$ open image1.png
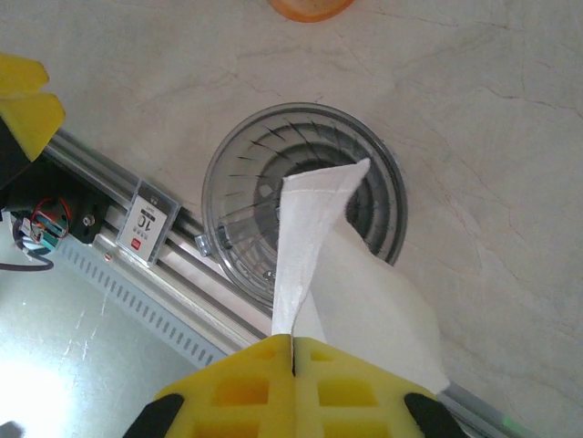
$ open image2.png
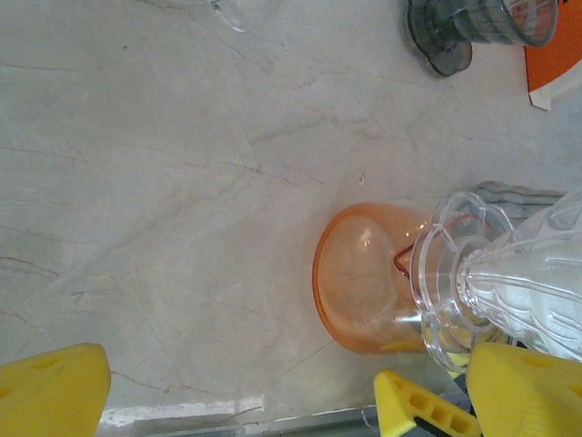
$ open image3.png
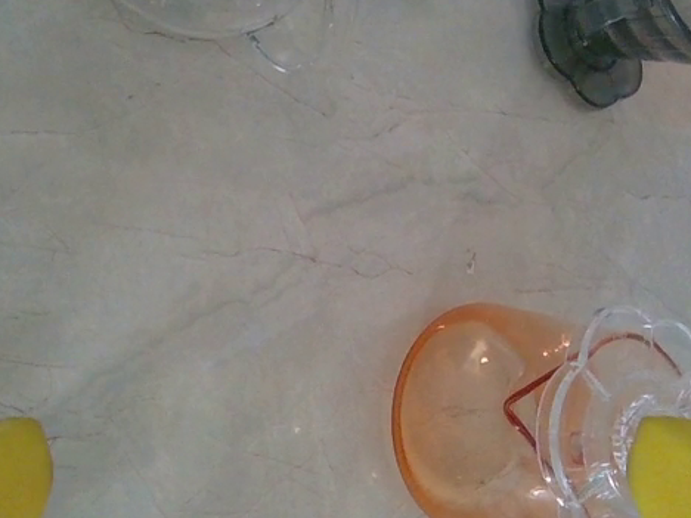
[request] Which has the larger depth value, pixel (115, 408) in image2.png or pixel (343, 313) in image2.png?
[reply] pixel (343, 313) in image2.png
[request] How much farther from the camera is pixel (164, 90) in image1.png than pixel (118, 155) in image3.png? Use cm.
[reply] 17.0 cm
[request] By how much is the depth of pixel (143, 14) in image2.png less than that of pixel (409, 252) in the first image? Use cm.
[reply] 12.2 cm
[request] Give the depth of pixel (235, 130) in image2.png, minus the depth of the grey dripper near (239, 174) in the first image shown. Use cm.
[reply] 3.9 cm
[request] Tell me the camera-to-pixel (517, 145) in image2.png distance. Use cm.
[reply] 43.4 cm
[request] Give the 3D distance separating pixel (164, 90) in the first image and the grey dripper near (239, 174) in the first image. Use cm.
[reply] 24.8 cm
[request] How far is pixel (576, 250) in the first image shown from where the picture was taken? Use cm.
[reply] 28.7 cm
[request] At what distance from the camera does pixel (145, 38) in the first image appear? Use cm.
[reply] 38.5 cm
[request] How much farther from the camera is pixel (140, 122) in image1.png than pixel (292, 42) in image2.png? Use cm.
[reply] 13.8 cm
